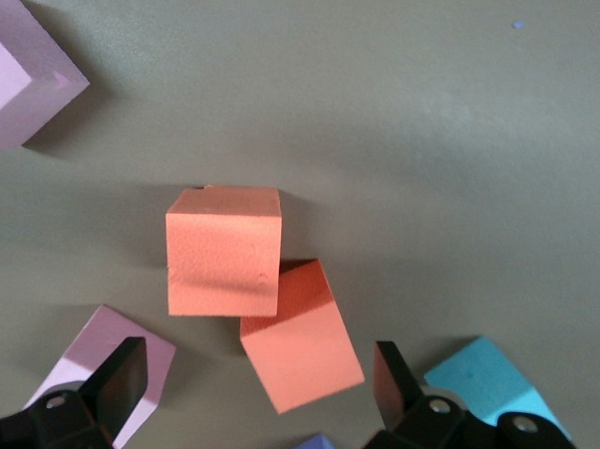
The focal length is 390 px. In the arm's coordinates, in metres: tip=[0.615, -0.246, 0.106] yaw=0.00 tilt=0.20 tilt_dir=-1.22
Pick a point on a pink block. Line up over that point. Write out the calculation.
Pink block: at (300, 353)
Spot straight below the gripper: (259, 301)
Error right in the image ≈ 0.022 m
Error up in the image ≈ -0.038 m
Image right, in the arm's axes = (cos(yaw), sin(yaw)) = (cos(0.00), sin(0.00)) = (1.000, 0.000)
Image up, in the arm's axes = (-sin(yaw), cos(yaw)) = (0.000, 1.000)
Move = error right × image right + error up × image up = 0.022 × (1.000, 0.000) + (-0.038) × (0.000, 1.000) = (0.022, -0.038) m
Goal = tip + move = (0.615, -0.246) + (0.022, -0.038) = (0.637, -0.284) m
Distance to move = √(0.022² + (-0.038)²) = 0.044 m
Lined up to begin with (within 0.02 m)? 0.044 ≥ 0.02, so no
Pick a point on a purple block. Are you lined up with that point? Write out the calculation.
Purple block: at (106, 330)
Spot straight below the gripper: (259, 301)
Error right in the image ≈ -0.105 m
Error up in the image ≈ -0.037 m
Image right, in the arm's axes = (cos(yaw), sin(yaw)) = (cos(0.00), sin(0.00)) = (1.000, 0.000)
Image up, in the arm's axes = (-sin(yaw), cos(yaw)) = (0.000, 1.000)
Move = error right × image right + error up × image up = -0.105 × (1.000, 0.000) + (-0.037) × (0.000, 1.000) = (-0.105, -0.037) m
Goal = tip + move = (0.615, -0.246) + (-0.105, -0.037) = (0.510, -0.283) m
Distance to move = √((-0.105)² + (-0.037)²) = 0.111 m
Lined up (within 0.02 m)? 0.111 ≥ 0.02, so no
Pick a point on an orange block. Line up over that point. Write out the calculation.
Orange block: at (223, 229)
Spot straight below the gripper: (259, 301)
Error right in the image ≈ -0.017 m
Error up in the image ≈ 0.044 m
Image right, in the arm's axes = (cos(yaw), sin(yaw)) = (cos(0.00), sin(0.00)) = (1.000, 0.000)
Image up, in the arm's axes = (-sin(yaw), cos(yaw)) = (0.000, 1.000)
Move = error right × image right + error up × image up = -0.017 × (1.000, 0.000) + 0.044 × (0.000, 1.000) = (-0.017, 0.044) m
Goal = tip + move = (0.615, -0.246) + (-0.017, 0.044) = (0.598, -0.202) m
Distance to move = √((-0.017)² + 0.044²) = 0.047 m
Lined up to begin with (within 0.02 m)? 0.047 ≥ 0.02, so no
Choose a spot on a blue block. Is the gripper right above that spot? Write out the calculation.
Blue block: at (477, 373)
Spot straight below the gripper: (259, 301)
Error right in the image ≈ 0.159 m
Error up in the image ≈ -0.091 m
Image right, in the arm's axes = (cos(yaw), sin(yaw)) = (cos(0.00), sin(0.00)) = (1.000, 0.000)
Image up, in the arm's axes = (-sin(yaw), cos(yaw)) = (0.000, 1.000)
Move = error right × image right + error up × image up = 0.159 × (1.000, 0.000) + (-0.091) × (0.000, 1.000) = (0.159, -0.091) m
Goal = tip + move = (0.615, -0.246) + (0.159, -0.091) = (0.774, -0.337) m
Distance to move = √(0.159² + (-0.091)²) = 0.183 m
Lined up (within 0.02 m)? 0.183 ≥ 0.02, so no
